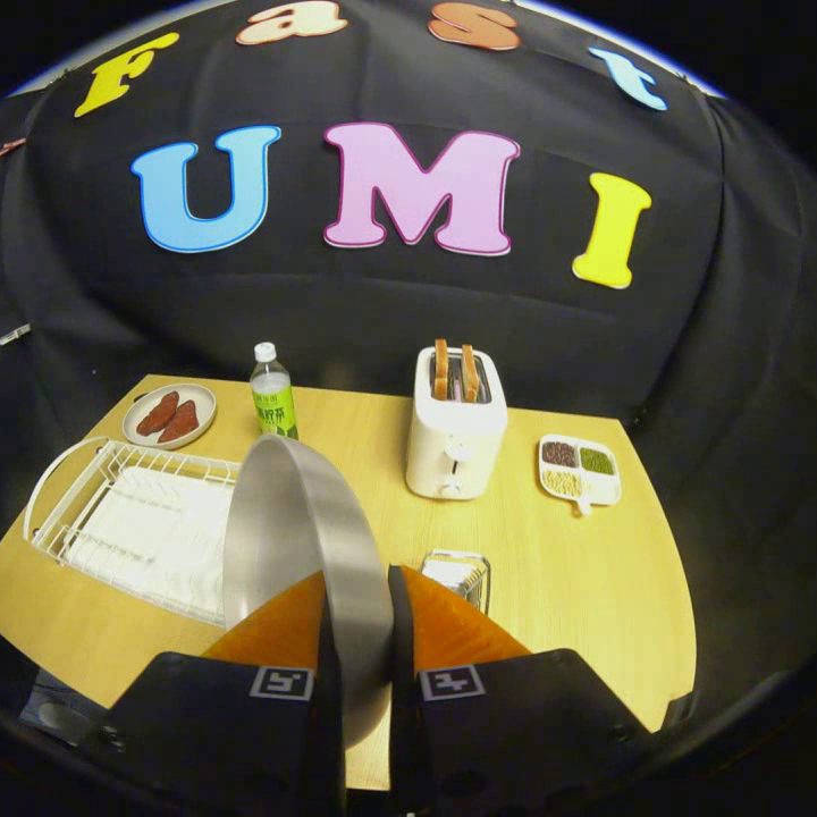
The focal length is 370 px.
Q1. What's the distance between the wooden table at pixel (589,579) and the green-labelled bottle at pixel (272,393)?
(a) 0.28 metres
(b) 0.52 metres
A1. b

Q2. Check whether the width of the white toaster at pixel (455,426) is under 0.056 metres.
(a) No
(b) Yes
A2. a

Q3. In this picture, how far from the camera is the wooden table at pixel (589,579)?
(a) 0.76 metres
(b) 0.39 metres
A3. b

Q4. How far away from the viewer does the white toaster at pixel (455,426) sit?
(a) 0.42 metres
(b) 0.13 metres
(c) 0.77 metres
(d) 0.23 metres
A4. a

